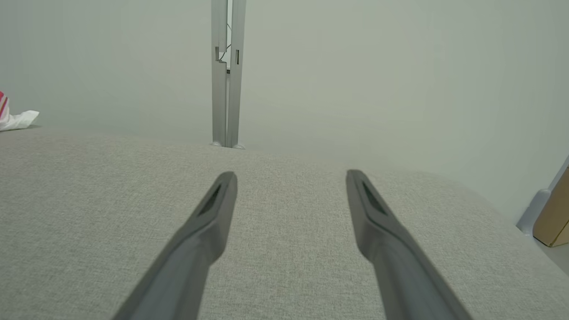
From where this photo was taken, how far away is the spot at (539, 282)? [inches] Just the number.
11.7
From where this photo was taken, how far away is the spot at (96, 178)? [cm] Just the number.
34.0
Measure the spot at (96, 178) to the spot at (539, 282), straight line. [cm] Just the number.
53.7
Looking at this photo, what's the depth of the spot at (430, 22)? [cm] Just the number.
64.4
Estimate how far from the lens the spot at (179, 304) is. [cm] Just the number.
6.3
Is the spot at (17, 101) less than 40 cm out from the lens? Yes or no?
no
